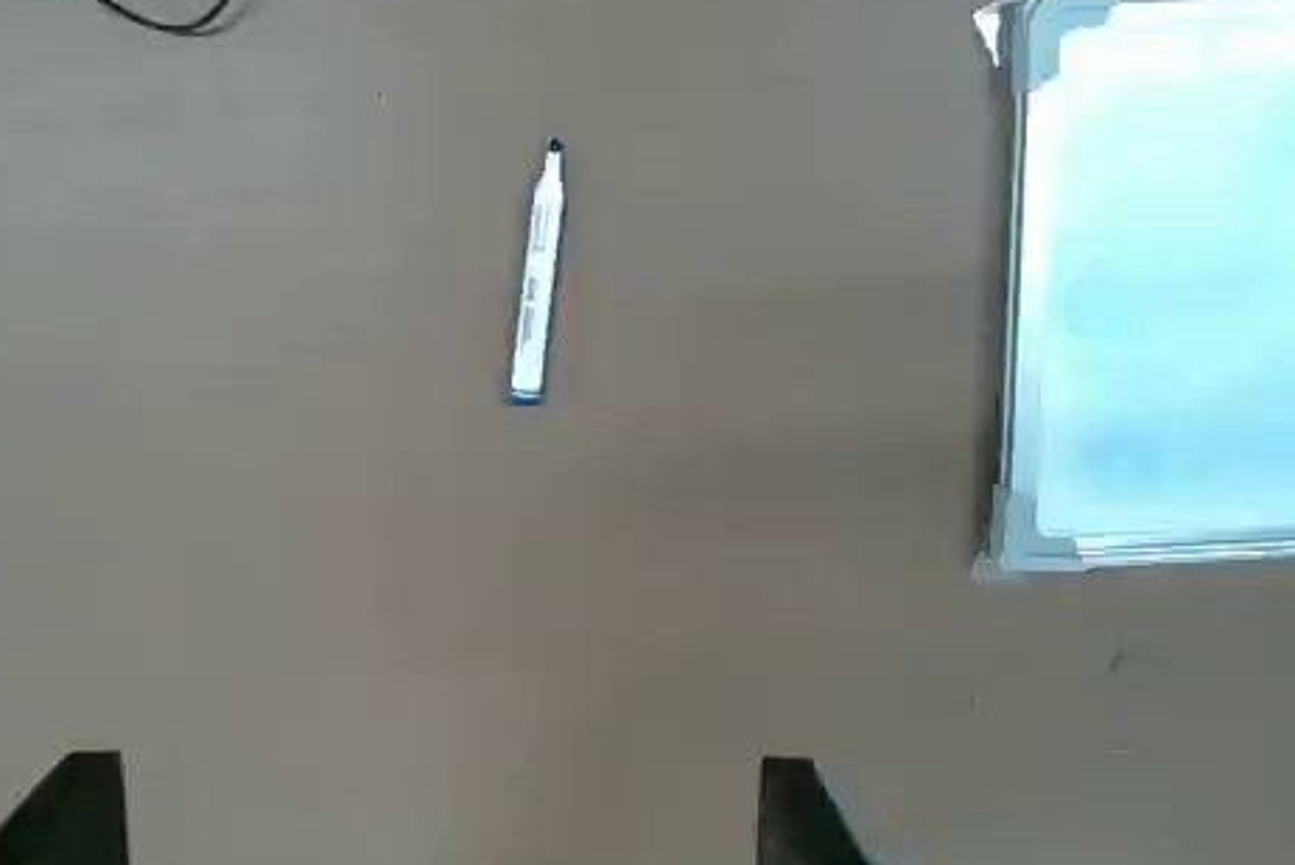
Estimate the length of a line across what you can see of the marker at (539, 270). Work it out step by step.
Actual size ≈ 13.7 cm
Edge pixels: (525, 404), (553, 140)
Apparent size = √((553 - 525)² + (404 - 140)²) = 265 px
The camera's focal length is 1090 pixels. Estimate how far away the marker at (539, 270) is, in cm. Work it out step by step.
Depth = focal length × actual size / apparent size = 1090 × 13.7 / 265 = 56.4 cm
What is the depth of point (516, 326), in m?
0.58
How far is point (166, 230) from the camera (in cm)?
57.1
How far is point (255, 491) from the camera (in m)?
0.60
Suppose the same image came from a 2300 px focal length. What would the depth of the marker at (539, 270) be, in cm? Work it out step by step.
Depth = focal length × actual size / apparent size = 2300 × 13.7 / 265 = 118.9 cm
